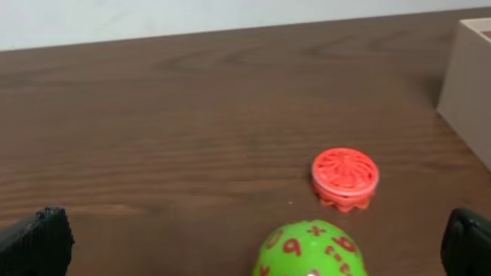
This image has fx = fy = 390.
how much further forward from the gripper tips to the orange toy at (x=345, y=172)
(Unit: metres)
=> Roughly 0.182 m
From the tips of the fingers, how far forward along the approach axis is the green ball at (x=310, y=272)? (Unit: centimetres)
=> Roughly 6.7 cm
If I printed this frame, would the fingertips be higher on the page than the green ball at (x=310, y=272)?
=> Yes
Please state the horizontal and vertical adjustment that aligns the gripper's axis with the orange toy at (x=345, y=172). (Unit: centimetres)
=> 7.6 cm to the right, 12.4 cm down
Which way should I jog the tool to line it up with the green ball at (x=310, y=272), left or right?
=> Right
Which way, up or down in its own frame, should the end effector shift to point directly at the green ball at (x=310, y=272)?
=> Down
